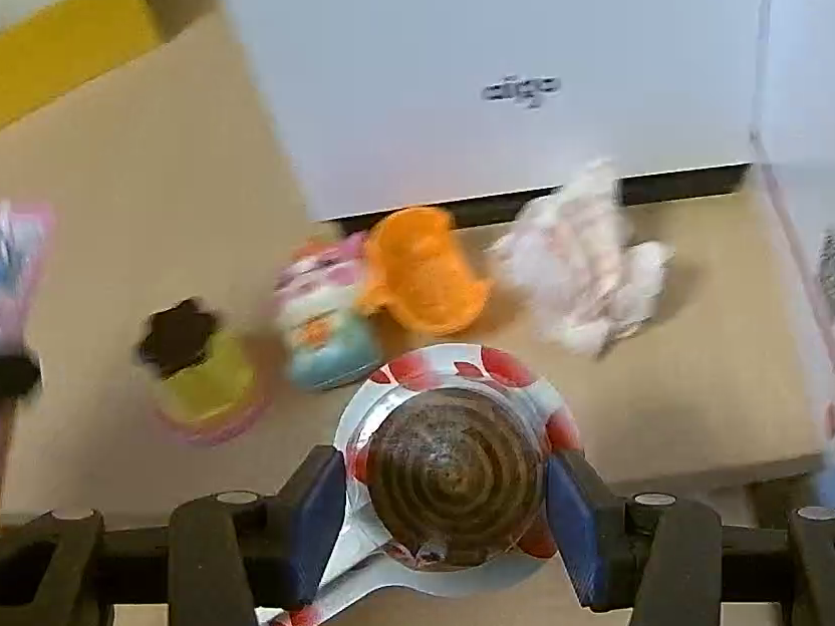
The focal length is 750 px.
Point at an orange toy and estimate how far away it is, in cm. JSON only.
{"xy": [421, 273], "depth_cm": 30.3}
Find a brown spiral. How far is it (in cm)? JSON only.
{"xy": [454, 472], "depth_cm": 13.3}
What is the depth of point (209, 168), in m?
0.416
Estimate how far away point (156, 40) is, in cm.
54.6
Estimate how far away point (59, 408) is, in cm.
32.4
